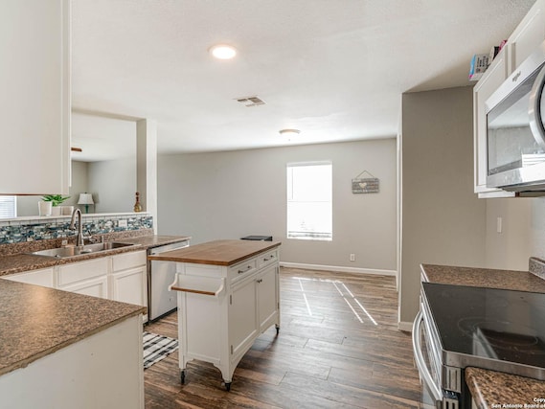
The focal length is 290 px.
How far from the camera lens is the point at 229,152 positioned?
6.12 meters

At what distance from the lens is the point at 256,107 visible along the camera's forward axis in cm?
328

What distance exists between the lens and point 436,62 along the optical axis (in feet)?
7.39

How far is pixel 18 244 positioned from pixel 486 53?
399 cm

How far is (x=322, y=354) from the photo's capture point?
246 cm

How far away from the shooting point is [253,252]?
233cm

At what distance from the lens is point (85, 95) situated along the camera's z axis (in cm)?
282

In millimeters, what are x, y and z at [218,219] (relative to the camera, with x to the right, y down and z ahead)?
(-1167, 333, 6249)

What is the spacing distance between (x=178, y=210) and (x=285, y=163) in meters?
2.80

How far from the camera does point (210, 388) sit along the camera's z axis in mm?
2025

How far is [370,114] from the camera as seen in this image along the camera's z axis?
3570 mm

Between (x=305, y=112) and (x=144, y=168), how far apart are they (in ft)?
7.10

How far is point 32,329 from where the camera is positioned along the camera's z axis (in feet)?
2.87

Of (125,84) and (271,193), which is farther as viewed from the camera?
(271,193)

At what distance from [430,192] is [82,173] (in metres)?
7.85

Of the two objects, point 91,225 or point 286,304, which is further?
point 286,304

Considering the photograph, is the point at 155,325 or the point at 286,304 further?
the point at 286,304

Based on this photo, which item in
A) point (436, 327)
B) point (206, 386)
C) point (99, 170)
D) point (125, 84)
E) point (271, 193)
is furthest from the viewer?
point (99, 170)

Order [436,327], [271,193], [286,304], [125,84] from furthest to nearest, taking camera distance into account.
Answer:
[271,193] → [286,304] → [125,84] → [436,327]

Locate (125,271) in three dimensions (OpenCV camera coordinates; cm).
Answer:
(-139, 64, 272)

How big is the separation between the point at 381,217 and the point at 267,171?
7.54ft

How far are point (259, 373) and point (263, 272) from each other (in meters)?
0.77

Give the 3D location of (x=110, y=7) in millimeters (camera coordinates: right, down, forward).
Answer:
(-876, -1067, 1547)
